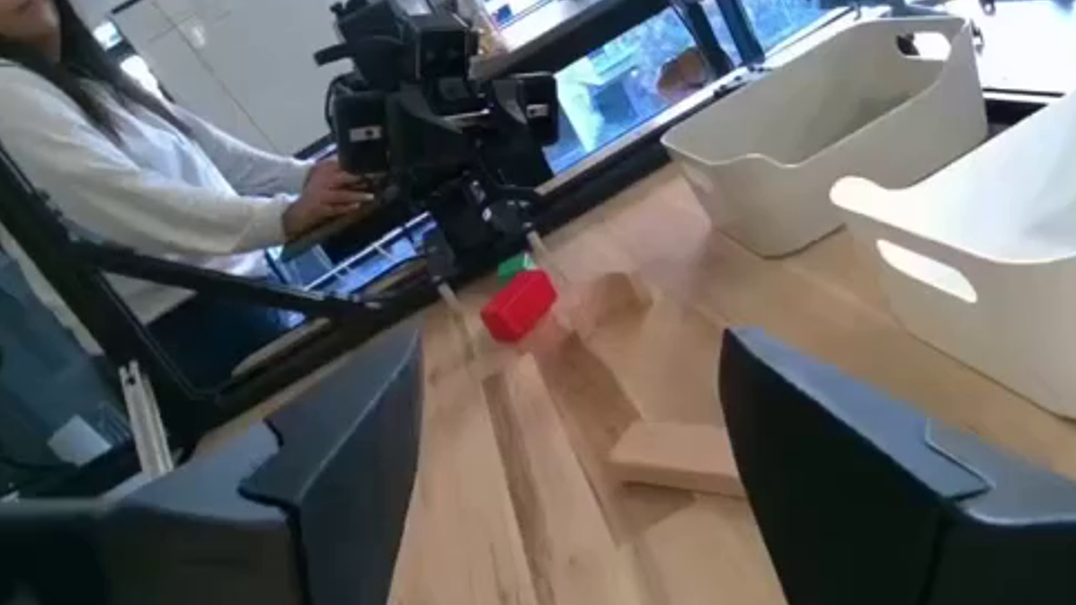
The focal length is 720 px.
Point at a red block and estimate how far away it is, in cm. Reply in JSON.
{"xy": [525, 299], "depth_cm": 59.5}
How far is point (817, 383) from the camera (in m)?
0.08
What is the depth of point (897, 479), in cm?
6.4
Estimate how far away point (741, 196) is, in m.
0.48
